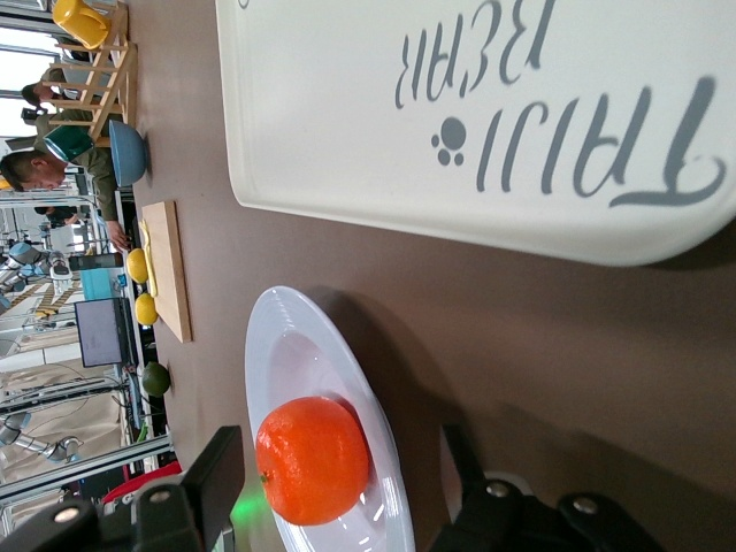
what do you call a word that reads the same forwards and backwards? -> it's called a palindrome.
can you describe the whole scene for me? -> a black gripper is reaching over a brown table toward a white plate with an orange fruit on it, next to a white tray with grey lettering and a paw print. further back there's a wooden board, some yellow lemon-like fruit, a blue bowl and a wooden rack with mugs. people, a monitor and robot arms are visible in the background, and the whole view is turned sideways.
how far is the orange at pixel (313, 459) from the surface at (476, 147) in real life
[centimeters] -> 17.8
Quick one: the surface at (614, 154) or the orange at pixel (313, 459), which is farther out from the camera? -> orange at pixel (313, 459)
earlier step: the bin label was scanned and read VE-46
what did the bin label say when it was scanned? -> the bin label read VE-46.
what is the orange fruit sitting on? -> a white plate
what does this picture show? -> it's a sideways view from a gripper over a brown tabletop with fruit, dishes and a tray, in what looks like a robotics lab.
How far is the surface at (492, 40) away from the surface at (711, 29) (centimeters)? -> 6.9
